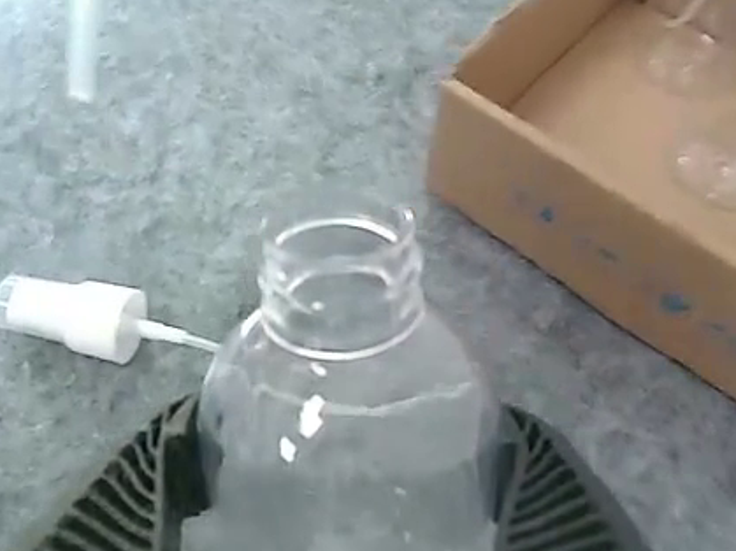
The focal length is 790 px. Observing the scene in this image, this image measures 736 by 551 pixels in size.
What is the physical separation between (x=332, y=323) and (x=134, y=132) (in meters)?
0.211

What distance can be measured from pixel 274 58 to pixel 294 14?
1.13 inches

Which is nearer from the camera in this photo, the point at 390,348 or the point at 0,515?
the point at 390,348

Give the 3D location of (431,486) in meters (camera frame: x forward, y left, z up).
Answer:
(0.112, -0.009, -0.030)

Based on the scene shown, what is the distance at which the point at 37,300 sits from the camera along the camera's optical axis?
0.238m

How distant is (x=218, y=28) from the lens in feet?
1.070

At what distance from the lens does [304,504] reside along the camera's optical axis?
11.3 centimetres

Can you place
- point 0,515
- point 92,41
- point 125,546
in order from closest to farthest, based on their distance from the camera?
point 125,546, point 0,515, point 92,41

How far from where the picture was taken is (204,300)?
257 mm

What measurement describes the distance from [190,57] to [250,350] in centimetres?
23.1

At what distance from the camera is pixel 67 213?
0.889 ft

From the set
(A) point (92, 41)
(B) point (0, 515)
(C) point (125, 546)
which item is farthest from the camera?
(A) point (92, 41)

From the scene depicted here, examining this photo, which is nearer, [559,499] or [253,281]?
[559,499]

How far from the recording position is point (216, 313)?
0.255 metres

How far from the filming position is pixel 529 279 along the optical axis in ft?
0.889

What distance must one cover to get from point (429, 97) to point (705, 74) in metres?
0.116

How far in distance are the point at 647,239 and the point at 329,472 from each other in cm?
16.1

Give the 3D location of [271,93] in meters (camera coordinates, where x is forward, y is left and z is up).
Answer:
(0.306, 0.038, 0.071)

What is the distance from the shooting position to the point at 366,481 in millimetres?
110

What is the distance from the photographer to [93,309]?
0.236m

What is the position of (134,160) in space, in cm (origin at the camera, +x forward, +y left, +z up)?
(28.5, 8.5, 4.2)

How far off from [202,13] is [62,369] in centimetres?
16.8
